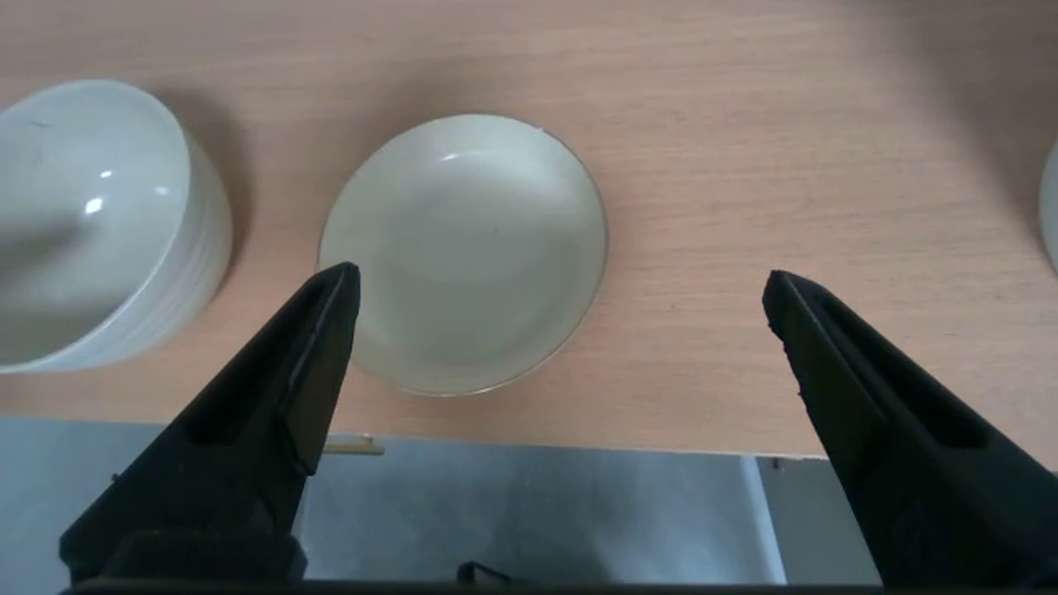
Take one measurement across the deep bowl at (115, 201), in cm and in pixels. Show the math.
True size ≈ 13.6 cm
Edges: (115, 81), (115, 361)
Apparent size = 361 - 81 = 280 px
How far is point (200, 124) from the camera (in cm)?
32.9
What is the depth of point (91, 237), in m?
0.312
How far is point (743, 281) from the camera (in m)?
0.251
